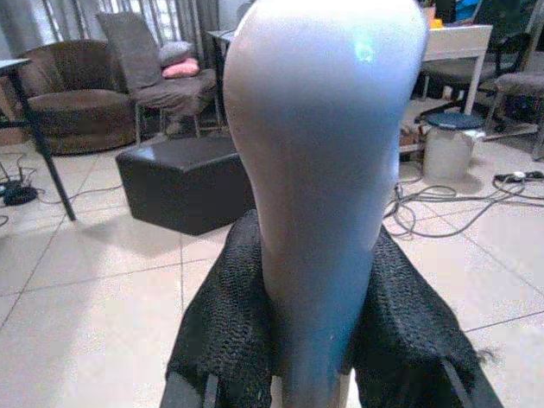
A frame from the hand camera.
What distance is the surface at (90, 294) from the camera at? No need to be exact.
Maybe 1082 mm.

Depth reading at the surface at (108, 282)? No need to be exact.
The depth is 1129 mm.

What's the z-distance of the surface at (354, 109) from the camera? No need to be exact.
64 mm, roughly.

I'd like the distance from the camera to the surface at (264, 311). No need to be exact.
It's roughly 61 mm from the lens.

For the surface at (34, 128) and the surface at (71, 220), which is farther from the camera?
The farther one is the surface at (71, 220).

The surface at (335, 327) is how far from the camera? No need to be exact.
62 mm, roughly.

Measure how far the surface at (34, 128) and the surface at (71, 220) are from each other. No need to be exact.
I'd say 401 mm.

